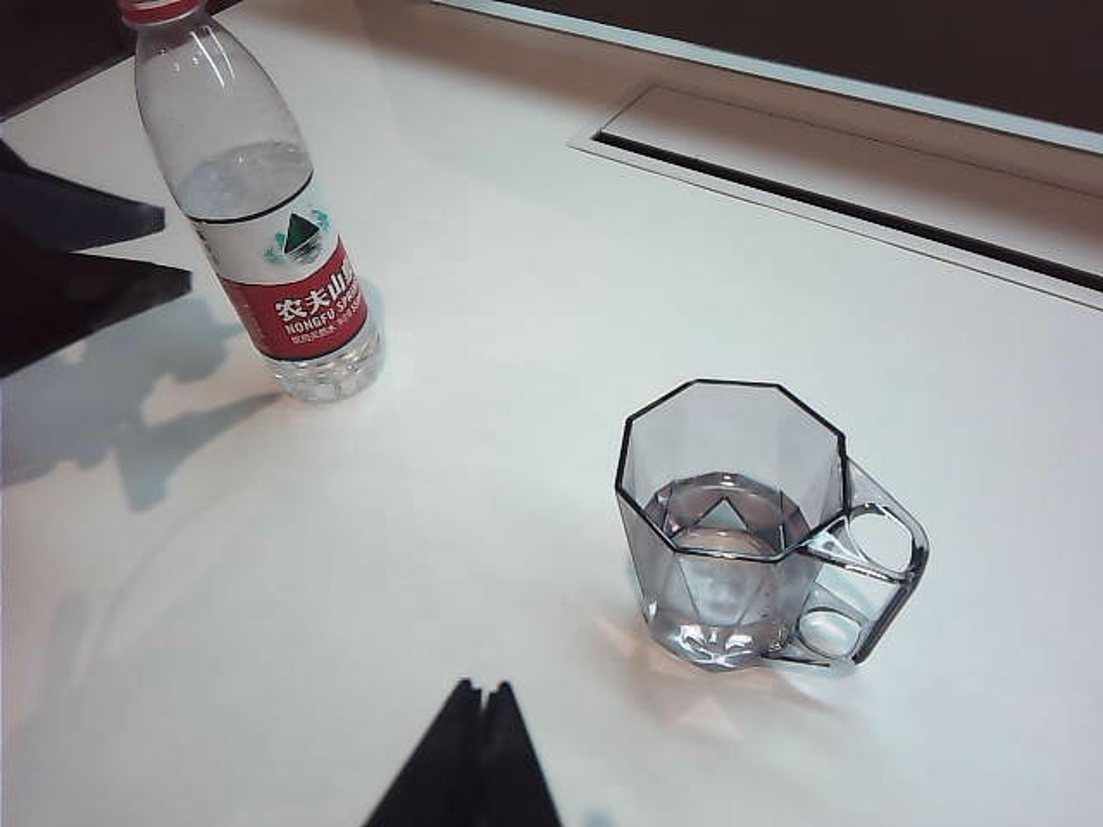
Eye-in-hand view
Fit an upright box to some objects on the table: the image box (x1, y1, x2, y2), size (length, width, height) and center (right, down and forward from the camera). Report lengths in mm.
1. clear glass mug: [615, 379, 929, 670]; [113, 74, 100]; [84, 51, 305] mm

